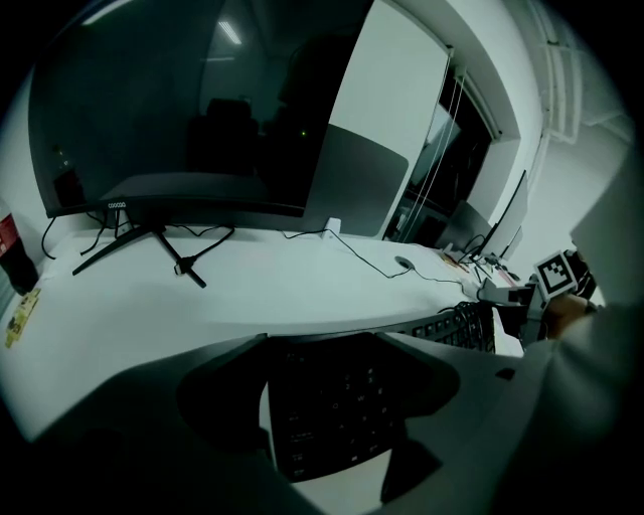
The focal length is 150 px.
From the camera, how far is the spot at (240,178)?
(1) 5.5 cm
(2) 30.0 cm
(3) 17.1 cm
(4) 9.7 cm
(3)
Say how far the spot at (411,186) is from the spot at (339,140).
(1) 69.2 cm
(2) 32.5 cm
(1)
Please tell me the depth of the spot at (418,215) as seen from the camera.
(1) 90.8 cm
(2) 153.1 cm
(1)
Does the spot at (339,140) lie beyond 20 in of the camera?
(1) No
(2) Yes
(1)
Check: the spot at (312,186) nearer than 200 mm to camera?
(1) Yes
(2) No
(2)
